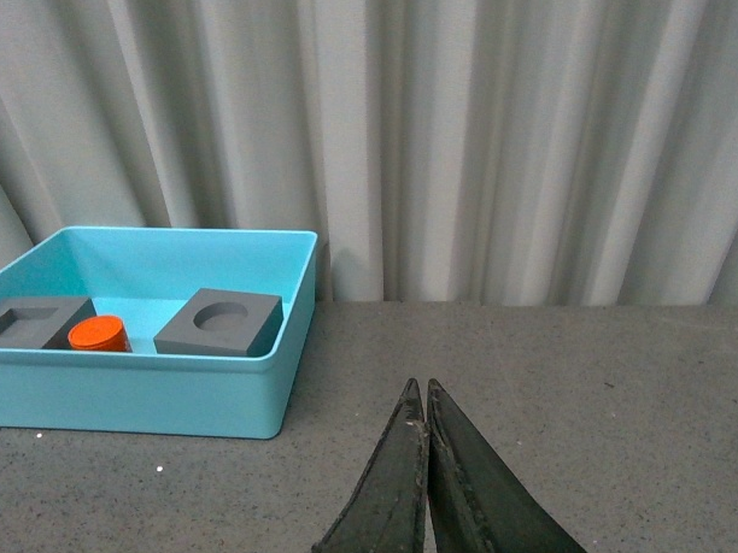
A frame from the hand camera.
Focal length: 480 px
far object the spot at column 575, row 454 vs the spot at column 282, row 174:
the spot at column 282, row 174
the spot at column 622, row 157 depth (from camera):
0.532 m
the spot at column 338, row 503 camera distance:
0.374 m
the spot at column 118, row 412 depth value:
0.418 m
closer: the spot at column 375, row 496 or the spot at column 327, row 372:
the spot at column 375, row 496
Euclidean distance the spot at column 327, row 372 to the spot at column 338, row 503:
0.156 m
